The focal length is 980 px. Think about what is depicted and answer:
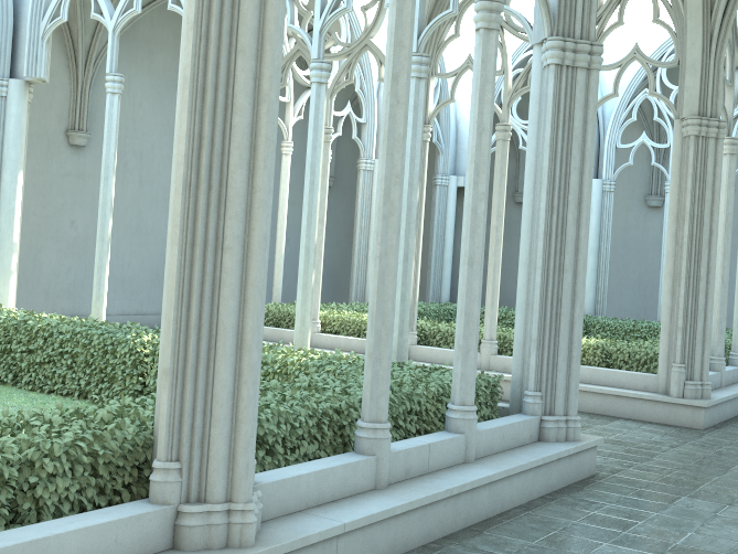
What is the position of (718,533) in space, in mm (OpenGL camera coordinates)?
(2681, -1965, -7491)

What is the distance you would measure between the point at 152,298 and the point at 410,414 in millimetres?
14878

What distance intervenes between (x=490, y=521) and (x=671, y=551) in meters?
1.33

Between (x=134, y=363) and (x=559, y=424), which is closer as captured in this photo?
(x=559, y=424)

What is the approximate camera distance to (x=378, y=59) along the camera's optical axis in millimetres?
15978

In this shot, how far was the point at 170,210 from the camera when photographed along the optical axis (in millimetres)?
5463

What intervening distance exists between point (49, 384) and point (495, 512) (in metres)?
6.11

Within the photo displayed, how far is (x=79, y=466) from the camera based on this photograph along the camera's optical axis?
516 cm

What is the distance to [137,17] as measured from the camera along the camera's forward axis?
20239 mm

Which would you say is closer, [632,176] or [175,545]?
[175,545]

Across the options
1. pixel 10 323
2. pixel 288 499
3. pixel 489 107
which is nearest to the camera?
pixel 288 499

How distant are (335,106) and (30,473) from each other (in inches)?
874

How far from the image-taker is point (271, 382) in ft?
24.1

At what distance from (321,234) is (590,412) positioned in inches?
219

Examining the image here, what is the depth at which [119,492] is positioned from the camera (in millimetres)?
5528

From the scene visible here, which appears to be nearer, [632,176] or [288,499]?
[288,499]

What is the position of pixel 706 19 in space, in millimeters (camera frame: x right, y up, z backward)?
(4464, 3406, -12731)

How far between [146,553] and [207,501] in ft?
1.34

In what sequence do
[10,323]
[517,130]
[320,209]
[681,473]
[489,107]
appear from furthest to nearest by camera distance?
[517,130] > [320,209] > [10,323] > [681,473] > [489,107]

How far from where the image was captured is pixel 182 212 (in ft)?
16.8

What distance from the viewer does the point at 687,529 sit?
7561mm

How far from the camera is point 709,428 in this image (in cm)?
1268

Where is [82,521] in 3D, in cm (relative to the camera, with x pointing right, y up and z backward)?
(-137, -116, -474)
